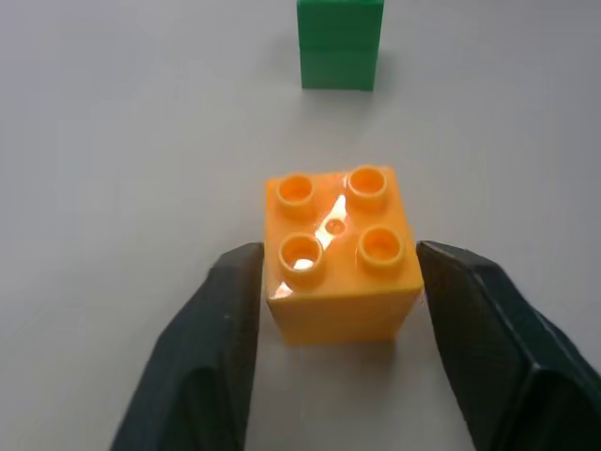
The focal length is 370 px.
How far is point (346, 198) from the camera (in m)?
0.09
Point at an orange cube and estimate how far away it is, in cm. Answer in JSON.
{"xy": [343, 274], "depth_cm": 8.0}
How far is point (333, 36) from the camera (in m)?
0.14
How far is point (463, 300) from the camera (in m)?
0.08
